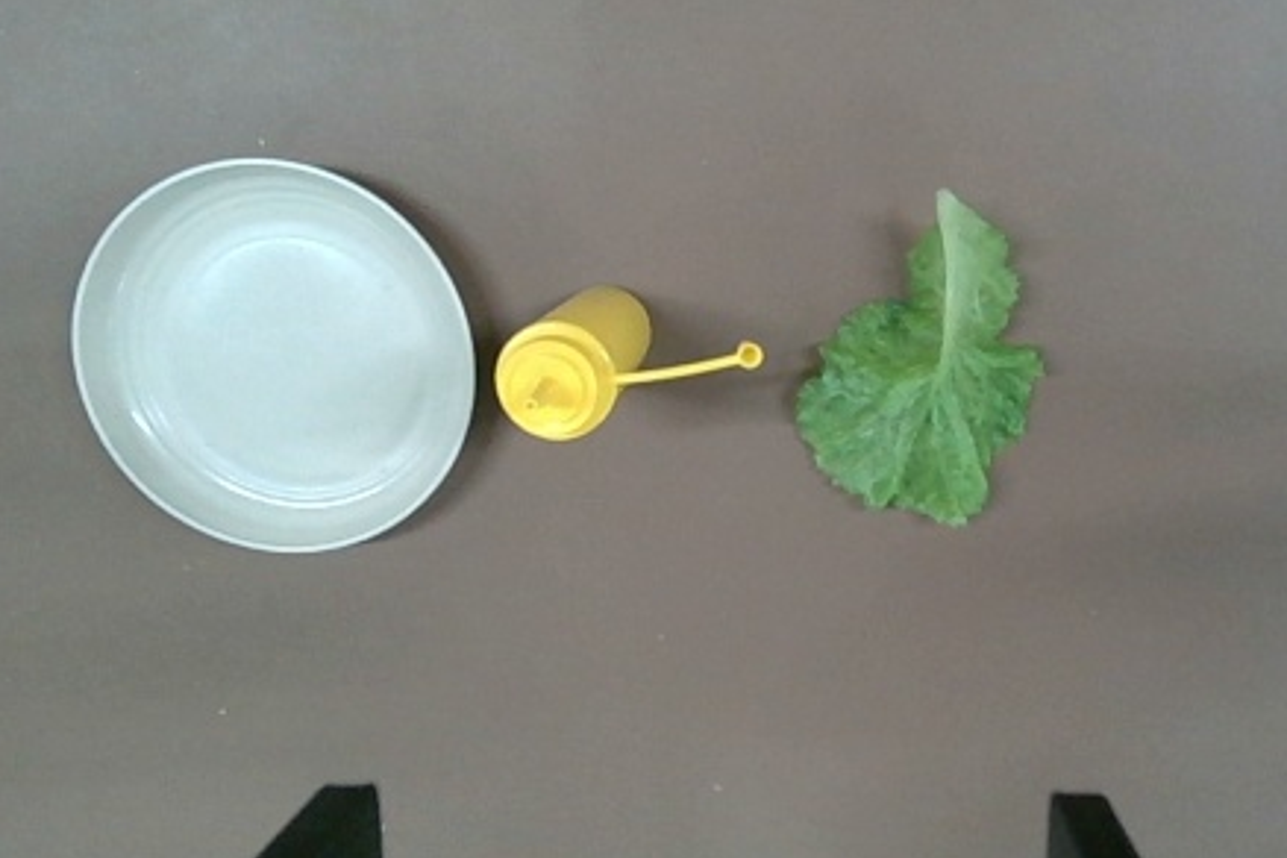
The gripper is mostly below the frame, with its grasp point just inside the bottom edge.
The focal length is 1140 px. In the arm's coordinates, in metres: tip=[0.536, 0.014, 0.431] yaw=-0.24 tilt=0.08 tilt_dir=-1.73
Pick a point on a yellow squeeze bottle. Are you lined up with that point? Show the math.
Yellow squeeze bottle: pixel (565, 380)
Going straight down, the gripper lands at: (765, 357)
Gap right in the image ≈ -0.073 m
Gap up in the image ≈ 0.017 m (measured parallel to the ground, though from here the point appears below the landing spot)
Image right, in the arm's axes = (cos(yaw), sin(yaw)) = (cos(-0.24), sin(-0.24)) = (0.971, -0.238)
Image up, in the arm's axes = (-sin(yaw), cos(yaw)) = (0.238, 0.971)
Move = gap right × image right + gap up × image up = -0.073 × (0.971, -0.238) + 0.017 × (0.238, 0.971) = (-0.067, 0.034) m
Goal = tip + move = (0.536, 0.014) + (-0.067, 0.034) = (0.469, 0.048) m
Distance to move = √((-0.067)² + 0.034²) = 0.075 m
Lined up (within 0.02 m)? 0.075 ≥ 0.02, so no
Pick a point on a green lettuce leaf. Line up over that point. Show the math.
Green lettuce leaf: pixel (927, 392)
Going straight down, the gripper lands at: (765, 357)
Gap right in the image ≈ 0.081 m
Gap up in the image ≈ -0.016 m
Image right, in the arm's axes = (cos(yaw), sin(yaw)) = (cos(-0.24), sin(-0.24)) = (0.971, -0.238)
Image up, in the arm's axes = (-sin(yaw), cos(yaw)) = (0.238, 0.971)
Move = gap right × image right + gap up × image up = 0.081 × (0.971, -0.238) + (-0.016) × (0.238, 0.971) = (0.075, -0.035) m
Goal = tip + move = (0.536, 0.014) + (0.075, -0.035) = (0.611, -0.021) m
Distance to move = √(0.075² + (-0.035)²) = 0.083 m
Lined up before moving (within 0.02 m)? 0.083 ≥ 0.02, so no
